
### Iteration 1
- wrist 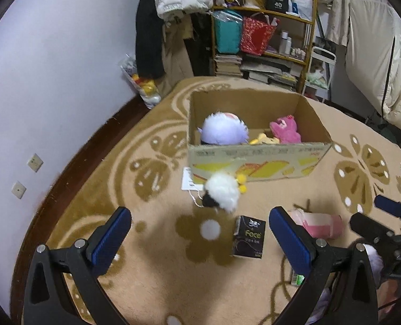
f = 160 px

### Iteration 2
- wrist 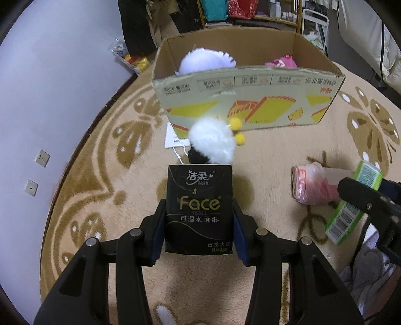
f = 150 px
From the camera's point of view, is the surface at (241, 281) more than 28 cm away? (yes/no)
no
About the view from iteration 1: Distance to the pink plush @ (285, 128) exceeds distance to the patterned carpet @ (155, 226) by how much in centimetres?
5.6
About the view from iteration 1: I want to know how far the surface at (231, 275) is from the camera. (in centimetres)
20.0
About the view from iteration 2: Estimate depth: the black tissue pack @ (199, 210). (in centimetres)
9.9
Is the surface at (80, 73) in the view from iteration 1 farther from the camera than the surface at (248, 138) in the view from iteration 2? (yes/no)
yes
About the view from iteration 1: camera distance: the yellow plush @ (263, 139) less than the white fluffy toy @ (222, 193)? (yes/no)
no
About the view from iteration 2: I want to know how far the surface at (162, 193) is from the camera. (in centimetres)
19.3
